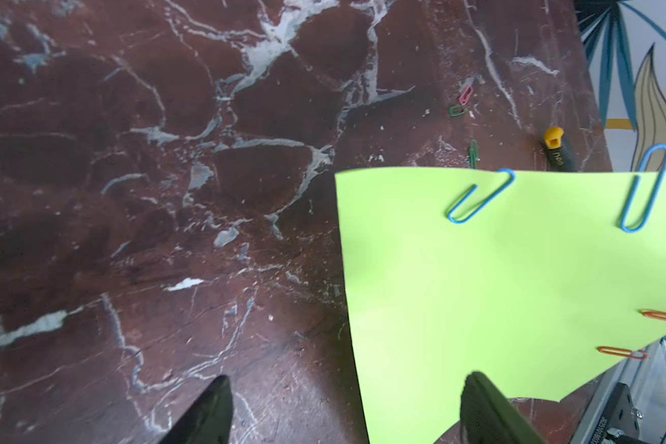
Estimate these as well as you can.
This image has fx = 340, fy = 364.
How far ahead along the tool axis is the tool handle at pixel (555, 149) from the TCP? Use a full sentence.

The approach-axis offset between the TCP and the tool handle at pixel (555, 149) is 31.6 centimeters.

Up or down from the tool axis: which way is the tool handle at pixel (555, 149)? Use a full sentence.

In the gripper's own frame, pointing straight at the tool handle at pixel (555, 149) requires the gripper to move down.

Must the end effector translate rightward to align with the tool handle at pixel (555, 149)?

yes

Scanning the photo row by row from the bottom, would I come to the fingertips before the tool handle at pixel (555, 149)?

Yes.

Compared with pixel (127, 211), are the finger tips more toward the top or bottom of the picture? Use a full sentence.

The finger tips are closer to the bottom edge than pixel (127, 211).

